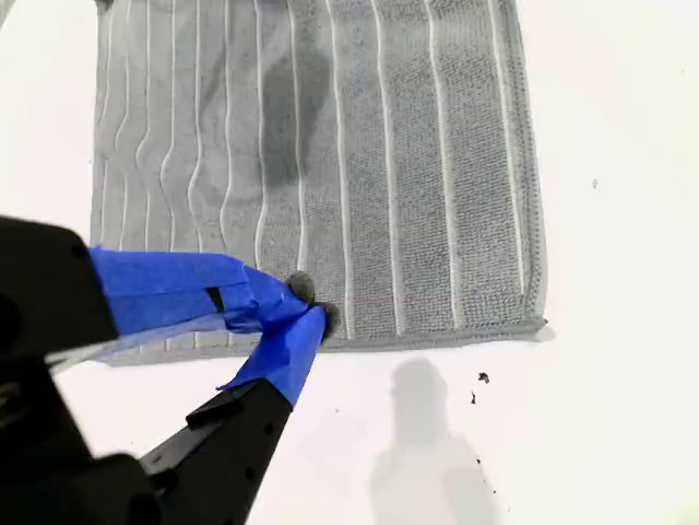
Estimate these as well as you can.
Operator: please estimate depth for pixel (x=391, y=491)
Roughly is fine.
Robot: 18 cm.
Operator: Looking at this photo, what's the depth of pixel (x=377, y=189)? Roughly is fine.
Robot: 21 cm.
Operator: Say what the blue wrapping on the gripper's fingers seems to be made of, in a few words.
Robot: Adhesive tape
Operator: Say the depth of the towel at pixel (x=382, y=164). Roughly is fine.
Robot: 21 cm.
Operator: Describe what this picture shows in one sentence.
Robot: A black gripper with blue tape on its fingers is at the edge of a grey striped cloth lying on a white surface.
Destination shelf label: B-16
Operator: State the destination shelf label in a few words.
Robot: B-16
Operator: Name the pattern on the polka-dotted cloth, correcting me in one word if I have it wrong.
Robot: Striped
